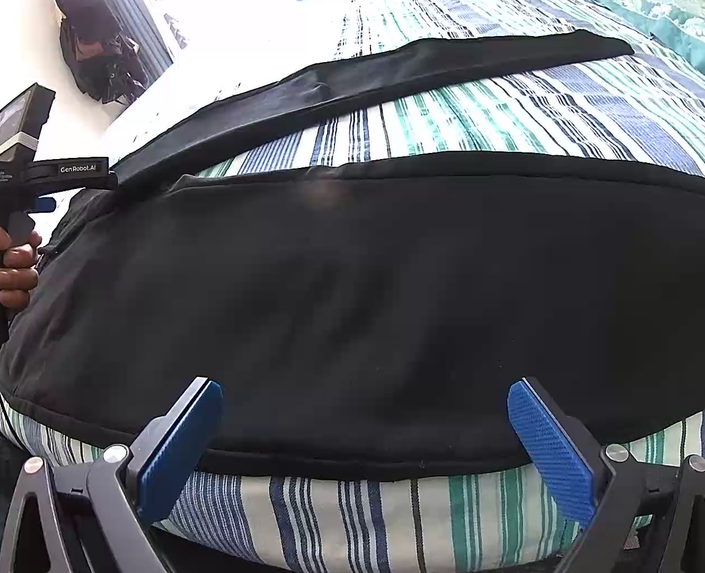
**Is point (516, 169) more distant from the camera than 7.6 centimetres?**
yes

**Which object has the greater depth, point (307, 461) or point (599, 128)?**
point (599, 128)

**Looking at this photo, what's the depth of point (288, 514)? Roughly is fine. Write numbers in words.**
twelve centimetres

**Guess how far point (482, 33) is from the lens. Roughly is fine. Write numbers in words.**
thirty-six centimetres

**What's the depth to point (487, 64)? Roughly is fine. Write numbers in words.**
twenty-eight centimetres

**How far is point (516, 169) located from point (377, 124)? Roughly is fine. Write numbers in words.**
twelve centimetres

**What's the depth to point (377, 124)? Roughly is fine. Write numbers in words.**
twenty-five centimetres

